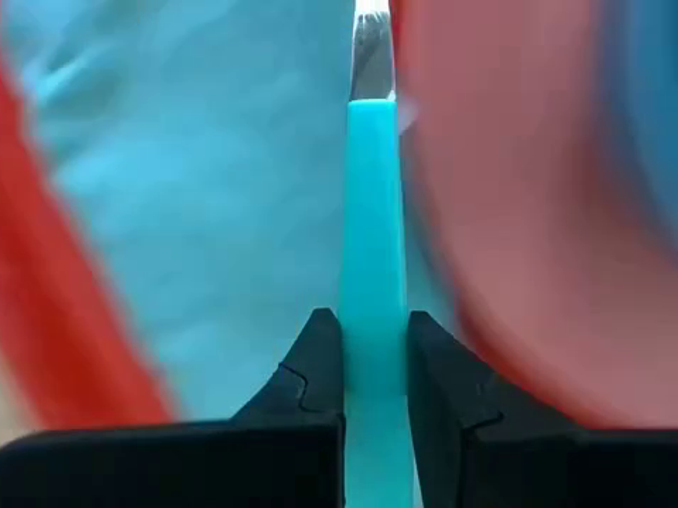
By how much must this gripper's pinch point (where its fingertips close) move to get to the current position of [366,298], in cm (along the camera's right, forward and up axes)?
(-0.5, -1.3, 1.1)

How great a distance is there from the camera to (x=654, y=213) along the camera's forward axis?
15.1cm

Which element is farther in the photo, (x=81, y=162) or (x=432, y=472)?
(x=81, y=162)

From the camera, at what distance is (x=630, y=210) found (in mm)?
152

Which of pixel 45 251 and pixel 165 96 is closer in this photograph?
pixel 165 96

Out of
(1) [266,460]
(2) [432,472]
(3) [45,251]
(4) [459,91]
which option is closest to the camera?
(1) [266,460]

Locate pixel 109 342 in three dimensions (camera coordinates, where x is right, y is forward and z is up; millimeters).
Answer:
(-94, 186, -36)

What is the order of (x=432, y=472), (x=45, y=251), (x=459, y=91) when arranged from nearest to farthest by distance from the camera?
(x=432, y=472), (x=459, y=91), (x=45, y=251)

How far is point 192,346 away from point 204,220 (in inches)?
1.96

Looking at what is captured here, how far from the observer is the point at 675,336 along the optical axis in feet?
0.51

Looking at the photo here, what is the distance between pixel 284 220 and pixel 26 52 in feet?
0.34

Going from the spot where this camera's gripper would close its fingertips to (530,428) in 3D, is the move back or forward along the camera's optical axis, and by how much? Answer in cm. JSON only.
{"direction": "back", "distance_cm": 5.2}

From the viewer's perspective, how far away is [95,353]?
0.19m

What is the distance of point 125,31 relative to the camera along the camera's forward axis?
151 millimetres

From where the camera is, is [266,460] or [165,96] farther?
[165,96]

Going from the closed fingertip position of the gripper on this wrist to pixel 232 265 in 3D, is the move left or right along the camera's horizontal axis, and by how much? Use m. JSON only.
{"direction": "left", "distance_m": 0.050}

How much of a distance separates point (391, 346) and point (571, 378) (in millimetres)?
95

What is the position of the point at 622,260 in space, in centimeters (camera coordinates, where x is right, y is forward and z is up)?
(9.7, 15.4, -0.2)

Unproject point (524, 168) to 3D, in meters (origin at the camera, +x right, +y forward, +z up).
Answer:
(0.061, 0.151, 0.028)

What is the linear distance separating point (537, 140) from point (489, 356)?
3.05 inches

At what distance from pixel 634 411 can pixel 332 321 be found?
125 mm

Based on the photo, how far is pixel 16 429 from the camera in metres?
0.20

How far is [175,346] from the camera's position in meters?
0.18

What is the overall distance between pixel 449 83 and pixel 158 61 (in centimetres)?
9.6

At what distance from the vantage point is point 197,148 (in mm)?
160

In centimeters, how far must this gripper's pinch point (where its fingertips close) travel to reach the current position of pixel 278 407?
5.0

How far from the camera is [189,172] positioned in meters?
0.16
